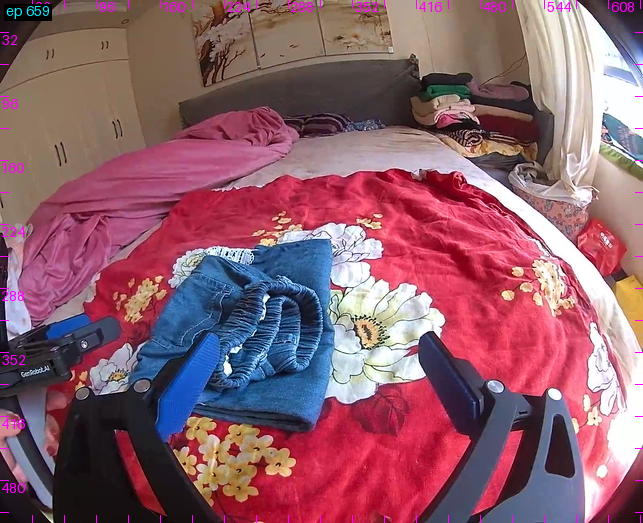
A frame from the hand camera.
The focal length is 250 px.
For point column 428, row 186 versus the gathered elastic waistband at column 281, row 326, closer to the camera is the gathered elastic waistband at column 281, row 326.
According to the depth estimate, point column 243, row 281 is 24.6 centimeters from the camera.
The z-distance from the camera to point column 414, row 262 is 30.0 centimeters.
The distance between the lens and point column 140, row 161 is 55.2 centimeters.
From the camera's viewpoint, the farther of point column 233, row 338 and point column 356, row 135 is point column 356, row 135.
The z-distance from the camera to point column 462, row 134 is 116.2 centimeters.
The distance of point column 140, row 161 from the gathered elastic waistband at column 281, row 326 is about 71.0 centimeters.
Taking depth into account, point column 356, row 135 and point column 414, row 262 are 129.3 centimeters apart.
